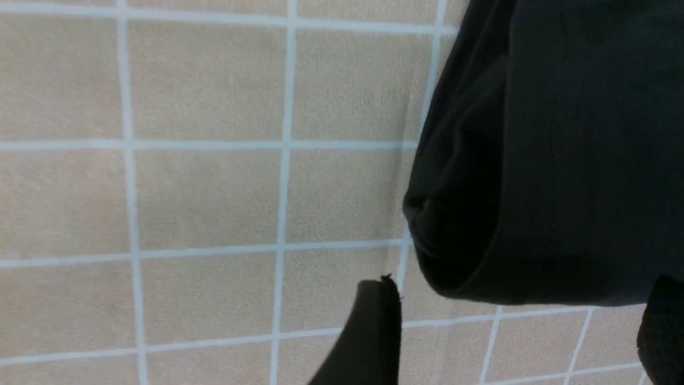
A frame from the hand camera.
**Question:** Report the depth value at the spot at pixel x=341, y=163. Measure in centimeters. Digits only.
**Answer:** 15.8

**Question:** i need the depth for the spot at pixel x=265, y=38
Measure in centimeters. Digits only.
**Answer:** 13.9

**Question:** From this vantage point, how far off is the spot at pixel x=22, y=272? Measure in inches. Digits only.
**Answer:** 5.8

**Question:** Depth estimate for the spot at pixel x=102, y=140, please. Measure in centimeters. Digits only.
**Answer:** 13.9

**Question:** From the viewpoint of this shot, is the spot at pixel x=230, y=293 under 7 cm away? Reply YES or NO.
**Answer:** NO.

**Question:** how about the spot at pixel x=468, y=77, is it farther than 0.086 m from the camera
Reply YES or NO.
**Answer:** YES.

